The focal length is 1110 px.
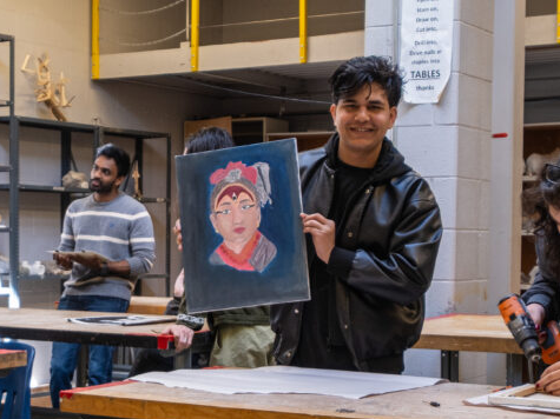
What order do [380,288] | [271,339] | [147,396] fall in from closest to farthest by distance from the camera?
[147,396] → [380,288] → [271,339]

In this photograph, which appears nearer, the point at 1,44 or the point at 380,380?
the point at 380,380

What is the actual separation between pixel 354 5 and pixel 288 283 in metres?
7.95

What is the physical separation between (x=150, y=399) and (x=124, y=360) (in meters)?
4.93

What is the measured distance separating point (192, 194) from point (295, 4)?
8183 millimetres

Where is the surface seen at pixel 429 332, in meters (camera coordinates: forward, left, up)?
(4.07, -0.54, -0.45)

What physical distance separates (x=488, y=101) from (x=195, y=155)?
8.39ft

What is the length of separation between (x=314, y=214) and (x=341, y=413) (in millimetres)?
683

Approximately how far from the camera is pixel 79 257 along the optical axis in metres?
5.19

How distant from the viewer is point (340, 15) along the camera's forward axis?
32.8 feet

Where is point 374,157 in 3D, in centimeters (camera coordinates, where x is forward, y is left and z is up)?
(295, -24, 14)

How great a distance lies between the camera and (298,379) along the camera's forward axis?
8.44 feet

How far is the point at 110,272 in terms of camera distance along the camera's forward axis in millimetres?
5312

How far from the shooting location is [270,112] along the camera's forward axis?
10881 mm

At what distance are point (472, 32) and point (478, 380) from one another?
1483mm

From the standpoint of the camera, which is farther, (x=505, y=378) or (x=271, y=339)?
(x=505, y=378)

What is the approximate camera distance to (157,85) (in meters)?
9.95

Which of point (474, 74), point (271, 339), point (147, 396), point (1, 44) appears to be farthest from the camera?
point (1, 44)

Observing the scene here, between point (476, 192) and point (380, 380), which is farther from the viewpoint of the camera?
point (476, 192)

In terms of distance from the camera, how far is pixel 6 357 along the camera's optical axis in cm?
321

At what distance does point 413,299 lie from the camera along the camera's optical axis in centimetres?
284

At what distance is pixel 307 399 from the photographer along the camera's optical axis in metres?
2.29

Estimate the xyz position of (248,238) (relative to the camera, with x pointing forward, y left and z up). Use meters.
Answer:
(2.64, 0.08, -0.07)
